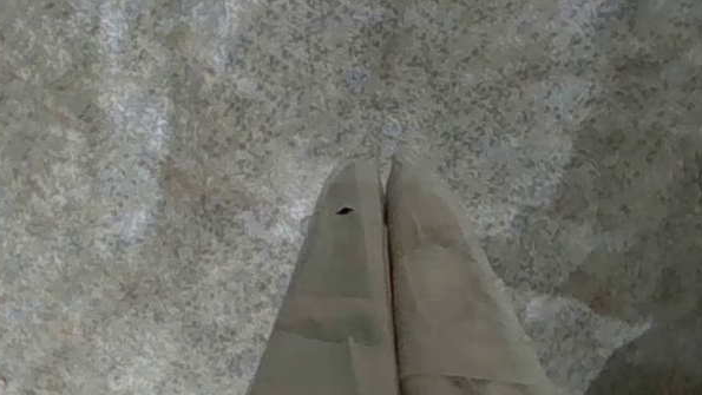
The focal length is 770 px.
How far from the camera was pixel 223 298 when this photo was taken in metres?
0.472

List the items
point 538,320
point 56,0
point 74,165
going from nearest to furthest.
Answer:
point 56,0 → point 74,165 → point 538,320

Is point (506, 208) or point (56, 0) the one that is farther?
point (506, 208)

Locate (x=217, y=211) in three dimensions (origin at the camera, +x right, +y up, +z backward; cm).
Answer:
(-8.0, -0.9, -45.1)

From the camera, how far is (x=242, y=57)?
0.419 m

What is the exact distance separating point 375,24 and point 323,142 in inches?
2.82

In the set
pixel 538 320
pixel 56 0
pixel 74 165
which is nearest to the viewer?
pixel 56 0

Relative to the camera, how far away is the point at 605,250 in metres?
0.461

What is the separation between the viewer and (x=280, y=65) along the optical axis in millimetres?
420

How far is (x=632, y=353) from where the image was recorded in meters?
0.487

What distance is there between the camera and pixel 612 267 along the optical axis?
46.5 cm

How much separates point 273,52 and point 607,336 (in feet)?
0.884

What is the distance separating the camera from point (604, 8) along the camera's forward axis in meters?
0.410

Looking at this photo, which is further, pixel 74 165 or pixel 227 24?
pixel 74 165

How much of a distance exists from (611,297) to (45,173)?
1.146ft

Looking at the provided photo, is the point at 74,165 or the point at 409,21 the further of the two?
the point at 74,165

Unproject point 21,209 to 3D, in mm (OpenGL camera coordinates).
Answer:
(-200, -7, -451)

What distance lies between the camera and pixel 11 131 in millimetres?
433

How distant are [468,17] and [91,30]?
0.205m

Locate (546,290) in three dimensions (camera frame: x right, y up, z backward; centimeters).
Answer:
(11.8, -5.7, -47.1)

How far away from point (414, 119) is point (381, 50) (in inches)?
1.71

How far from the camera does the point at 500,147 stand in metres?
0.437

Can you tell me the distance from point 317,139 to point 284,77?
4.0 cm
